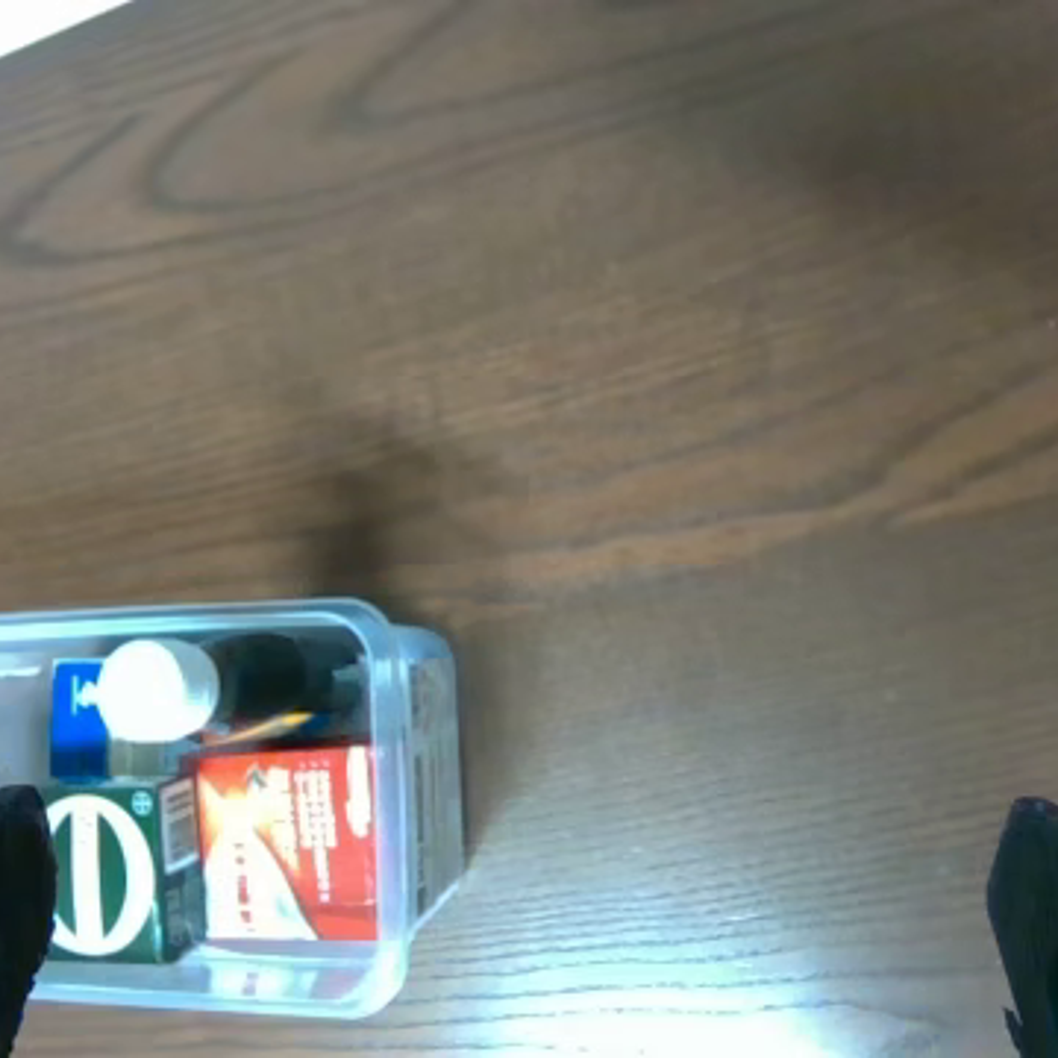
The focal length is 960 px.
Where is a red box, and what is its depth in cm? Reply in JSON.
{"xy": [283, 797], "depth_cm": 33.9}
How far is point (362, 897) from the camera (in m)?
0.330
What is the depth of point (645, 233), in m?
0.397
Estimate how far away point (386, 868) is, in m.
0.304
